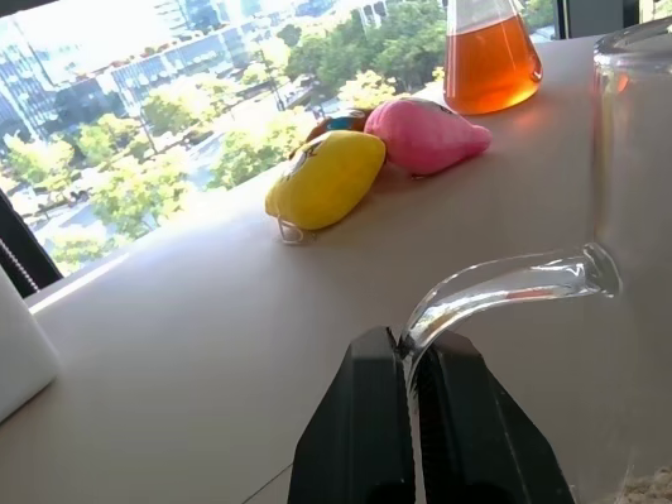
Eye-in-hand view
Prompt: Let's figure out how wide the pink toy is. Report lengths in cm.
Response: 5.7

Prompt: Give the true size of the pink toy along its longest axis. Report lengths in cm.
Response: 8.3

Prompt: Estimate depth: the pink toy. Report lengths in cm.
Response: 38.3

